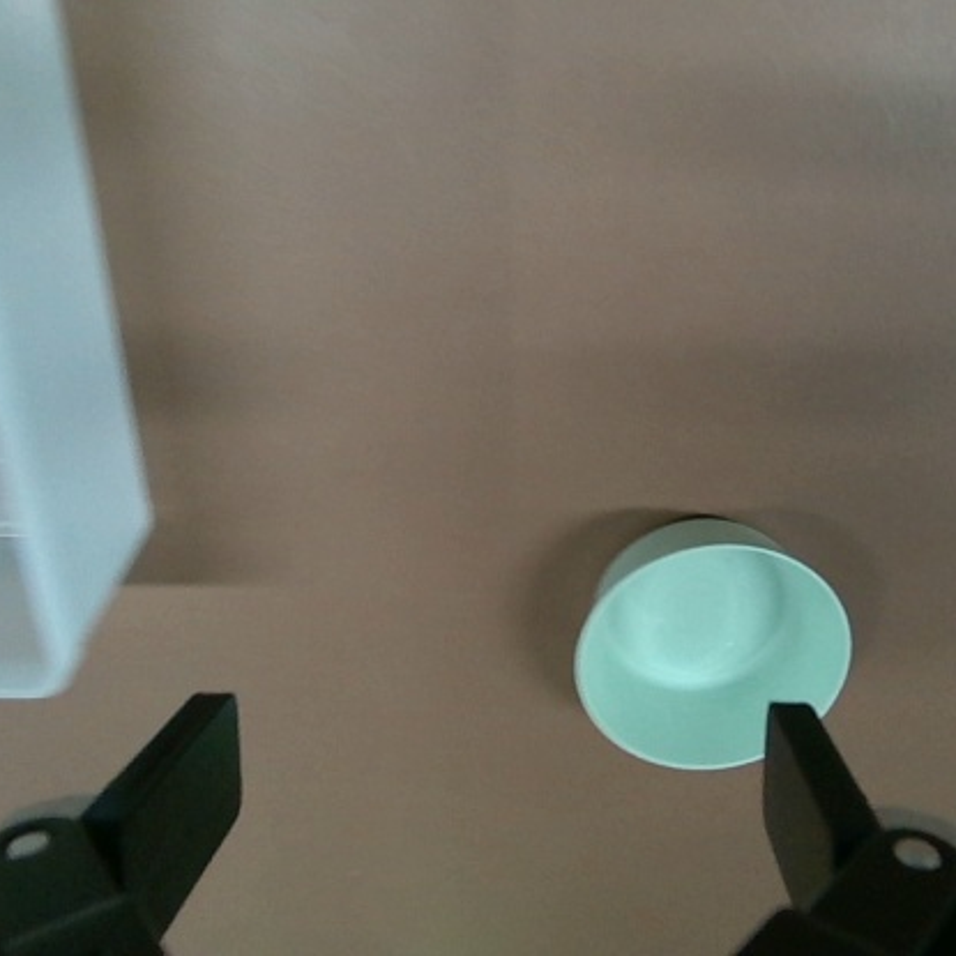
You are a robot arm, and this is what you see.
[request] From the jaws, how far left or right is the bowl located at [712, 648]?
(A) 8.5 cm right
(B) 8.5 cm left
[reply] A
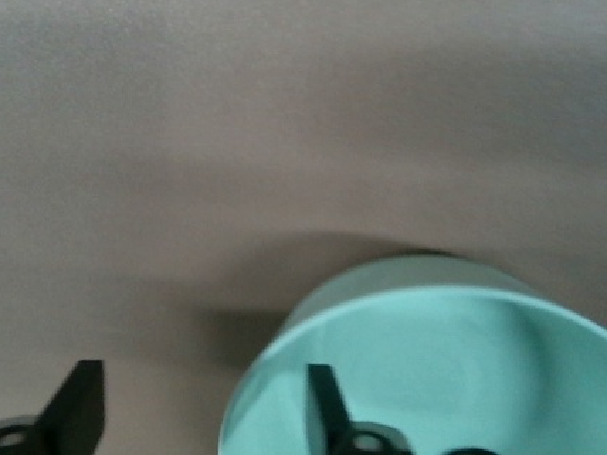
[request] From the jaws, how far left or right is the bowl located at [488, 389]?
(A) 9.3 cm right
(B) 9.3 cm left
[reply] A
